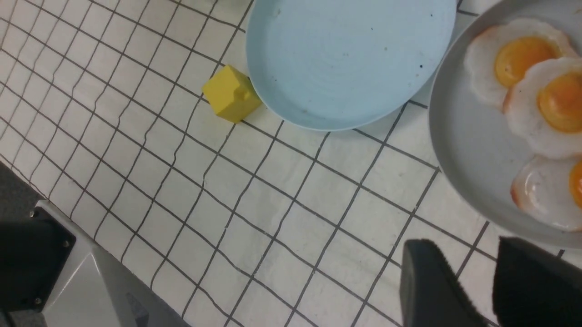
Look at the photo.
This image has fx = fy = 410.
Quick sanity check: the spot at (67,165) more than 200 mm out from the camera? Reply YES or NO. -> YES
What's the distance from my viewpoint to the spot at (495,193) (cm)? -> 29.7 cm
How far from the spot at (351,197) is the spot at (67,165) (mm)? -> 366 mm
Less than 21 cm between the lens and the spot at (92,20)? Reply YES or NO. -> NO
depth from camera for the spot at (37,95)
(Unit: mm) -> 556 mm
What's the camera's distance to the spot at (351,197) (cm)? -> 34.6 cm
